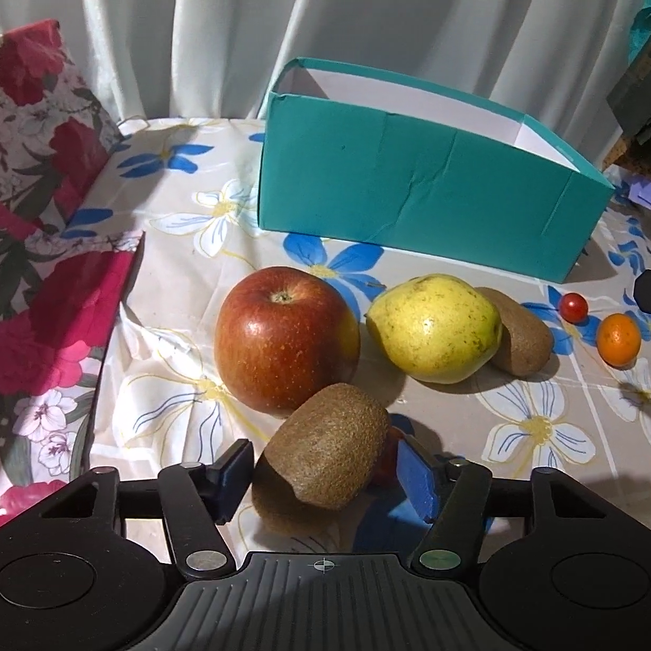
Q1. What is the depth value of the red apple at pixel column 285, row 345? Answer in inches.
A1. 6.3in

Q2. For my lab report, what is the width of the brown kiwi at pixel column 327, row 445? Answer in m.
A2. 0.036m

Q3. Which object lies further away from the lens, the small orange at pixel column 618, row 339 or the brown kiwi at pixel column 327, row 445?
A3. the small orange

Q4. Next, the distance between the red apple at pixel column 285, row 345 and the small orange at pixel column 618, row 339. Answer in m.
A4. 0.260m

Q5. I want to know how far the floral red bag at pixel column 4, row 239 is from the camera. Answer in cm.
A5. 21.4cm

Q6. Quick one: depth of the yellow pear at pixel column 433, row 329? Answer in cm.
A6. 18.5cm

